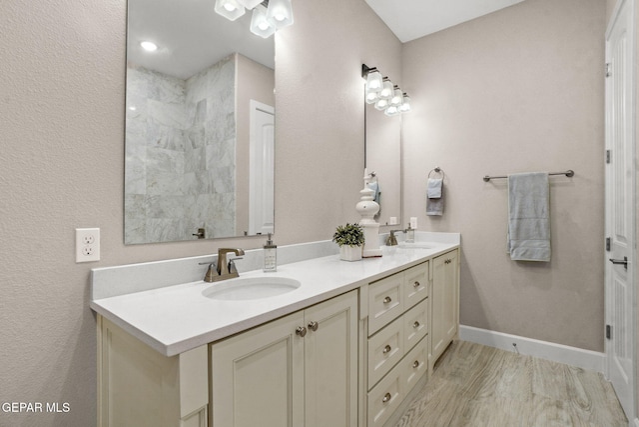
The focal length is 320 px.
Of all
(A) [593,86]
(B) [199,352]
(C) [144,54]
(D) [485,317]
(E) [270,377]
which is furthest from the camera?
(D) [485,317]

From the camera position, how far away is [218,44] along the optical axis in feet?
4.63

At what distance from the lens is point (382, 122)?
8.79 ft

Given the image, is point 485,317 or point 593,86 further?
point 485,317

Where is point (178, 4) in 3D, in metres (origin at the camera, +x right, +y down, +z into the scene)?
(-0.56, -0.83, 1.28)

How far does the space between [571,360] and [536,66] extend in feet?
7.01

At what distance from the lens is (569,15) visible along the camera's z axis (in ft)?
7.47

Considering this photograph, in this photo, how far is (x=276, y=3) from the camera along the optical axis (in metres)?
1.48

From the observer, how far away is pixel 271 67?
1638 mm

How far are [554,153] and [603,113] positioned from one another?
0.35 m

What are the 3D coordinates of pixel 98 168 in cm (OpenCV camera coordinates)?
(-73, -15, 106)

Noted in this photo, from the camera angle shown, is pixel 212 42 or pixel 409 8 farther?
pixel 409 8

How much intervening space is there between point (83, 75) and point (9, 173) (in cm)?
37

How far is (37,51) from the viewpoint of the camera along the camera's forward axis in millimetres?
942

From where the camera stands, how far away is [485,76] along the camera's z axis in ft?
8.55

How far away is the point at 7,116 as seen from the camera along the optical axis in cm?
89

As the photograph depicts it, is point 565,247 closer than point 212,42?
No

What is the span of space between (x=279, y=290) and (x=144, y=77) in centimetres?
96

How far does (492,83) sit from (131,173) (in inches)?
105

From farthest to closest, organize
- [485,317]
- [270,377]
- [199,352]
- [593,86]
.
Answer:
[485,317], [593,86], [270,377], [199,352]

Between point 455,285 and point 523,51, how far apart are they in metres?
1.87

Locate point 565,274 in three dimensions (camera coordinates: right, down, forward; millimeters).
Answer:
(1755, 434, 2287)

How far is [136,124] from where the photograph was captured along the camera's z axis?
1.14 meters
